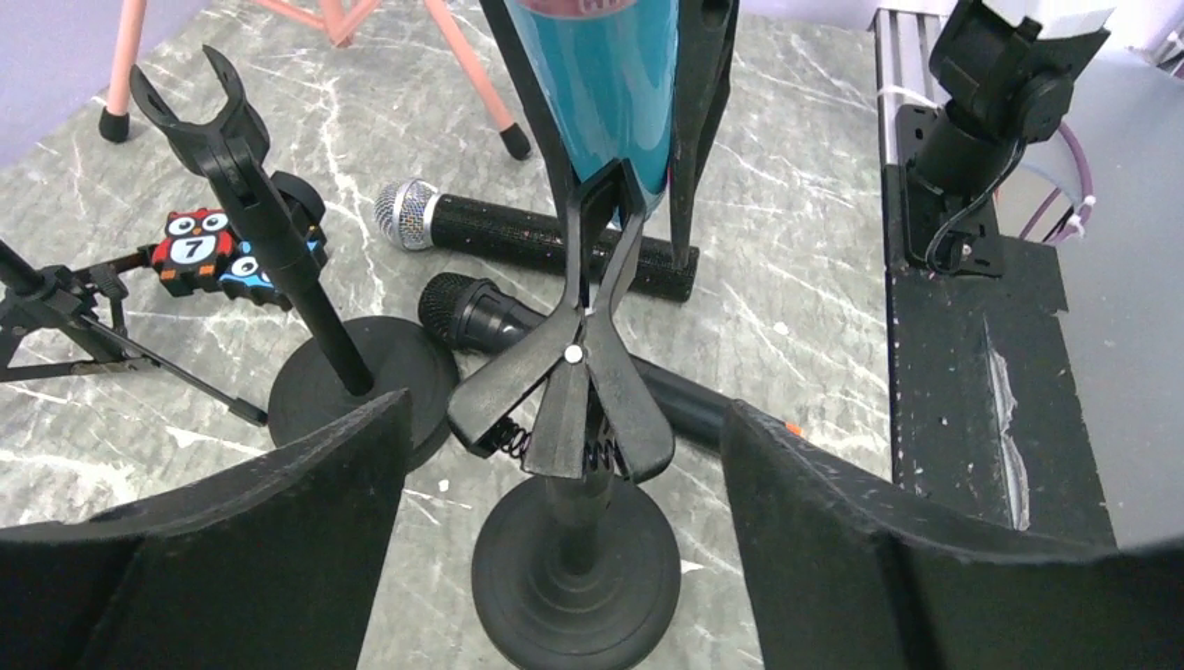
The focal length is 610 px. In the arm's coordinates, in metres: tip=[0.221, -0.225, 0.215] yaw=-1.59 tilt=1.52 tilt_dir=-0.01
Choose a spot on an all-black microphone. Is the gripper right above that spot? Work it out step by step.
All-black microphone: pixel (482, 310)
Spot straight below the gripper: (565, 409)
Error right in the image ≈ -0.062 m
Error up in the image ≈ 0.155 m
Image right, in the arm's axes = (cos(yaw), sin(yaw)) = (cos(-1.59), sin(-1.59)) = (-0.019, -1.000)
Image up, in the arm's axes = (-sin(yaw), cos(yaw)) = (1.000, -0.019)
Move = error right · image right + error up · image up = -0.062 · (-0.019, -1.000) + 0.155 · (1.000, -0.019) = (0.156, 0.059) m
Goal = tip + move = (0.221, -0.225) + (0.156, 0.059) = (0.377, -0.166) m
Distance to move = √(0.156² + 0.059²) = 0.167 m
Lined up (within 0.02 m)? 0.167 ≥ 0.02, so no
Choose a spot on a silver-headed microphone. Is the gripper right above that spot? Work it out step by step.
Silver-headed microphone: pixel (531, 237)
Spot straight below the gripper: (565, 409)
Error right in the image ≈ -0.038 m
Error up in the image ≈ 0.223 m
Image right, in the arm's axes = (cos(yaw), sin(yaw)) = (cos(-1.59), sin(-1.59)) = (-0.019, -1.000)
Image up, in the arm's axes = (-sin(yaw), cos(yaw)) = (1.000, -0.019)
Move = error right · image right + error up · image up = -0.038 · (-0.019, -1.000) + 0.223 · (1.000, -0.019) = (0.224, 0.034) m
Goal = tip + move = (0.221, -0.225) + (0.224, 0.034) = (0.445, -0.191) m
Distance to move = √(0.224² + 0.034²) = 0.227 m
Lined up (within 0.02 m)? 0.227 ≥ 0.02, so no
